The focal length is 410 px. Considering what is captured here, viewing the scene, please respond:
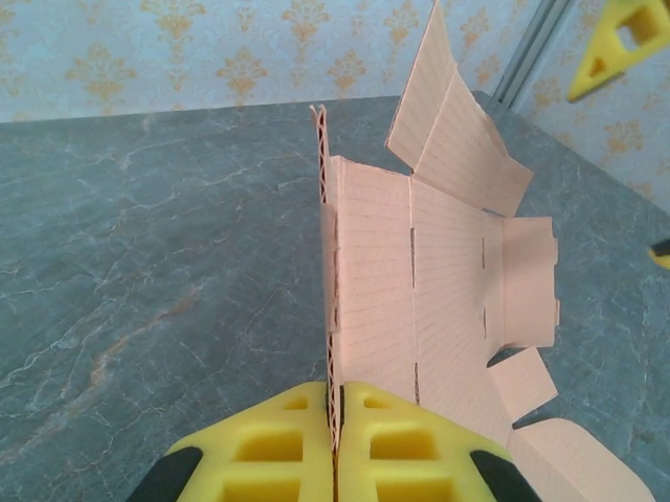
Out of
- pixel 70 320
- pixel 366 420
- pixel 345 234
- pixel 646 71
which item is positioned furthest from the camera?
pixel 646 71

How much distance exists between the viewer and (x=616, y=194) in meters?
0.535

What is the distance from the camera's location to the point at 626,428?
279 millimetres

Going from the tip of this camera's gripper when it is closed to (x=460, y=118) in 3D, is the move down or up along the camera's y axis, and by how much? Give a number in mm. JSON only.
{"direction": "up", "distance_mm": 87}

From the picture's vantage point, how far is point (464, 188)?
0.638 feet

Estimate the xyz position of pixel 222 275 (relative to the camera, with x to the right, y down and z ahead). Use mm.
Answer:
(-77, 17, 296)

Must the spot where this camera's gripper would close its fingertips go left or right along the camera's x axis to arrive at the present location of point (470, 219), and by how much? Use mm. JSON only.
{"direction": "right", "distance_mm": 72}

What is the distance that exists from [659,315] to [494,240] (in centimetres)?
23.4

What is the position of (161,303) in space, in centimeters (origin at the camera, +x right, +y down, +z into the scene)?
(-11.0, 3.4, 26.9)

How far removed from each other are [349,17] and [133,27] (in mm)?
239

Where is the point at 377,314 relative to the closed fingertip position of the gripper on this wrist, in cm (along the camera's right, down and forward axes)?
(1.2, -1.7, 2.0)

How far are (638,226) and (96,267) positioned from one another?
0.569 meters

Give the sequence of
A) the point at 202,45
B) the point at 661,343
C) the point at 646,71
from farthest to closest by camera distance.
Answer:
the point at 646,71 → the point at 202,45 → the point at 661,343

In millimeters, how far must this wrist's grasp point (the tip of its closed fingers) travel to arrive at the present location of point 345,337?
15

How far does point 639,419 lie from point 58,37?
547 millimetres

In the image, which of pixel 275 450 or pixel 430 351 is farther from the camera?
pixel 430 351

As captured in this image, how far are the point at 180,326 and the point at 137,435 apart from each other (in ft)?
0.225

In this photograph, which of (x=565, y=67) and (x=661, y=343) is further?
(x=565, y=67)

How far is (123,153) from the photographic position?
37.0 centimetres

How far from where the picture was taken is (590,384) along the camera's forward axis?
30.0 cm

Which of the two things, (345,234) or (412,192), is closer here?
(345,234)

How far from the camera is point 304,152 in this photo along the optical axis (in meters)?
0.438

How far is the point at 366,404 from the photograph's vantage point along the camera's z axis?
80mm

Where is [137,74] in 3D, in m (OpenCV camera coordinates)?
(-0.190, -0.175, 0.404)

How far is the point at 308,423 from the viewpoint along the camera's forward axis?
7.1cm

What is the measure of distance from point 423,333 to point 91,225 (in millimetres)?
265

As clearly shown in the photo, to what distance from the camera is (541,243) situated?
28.3cm
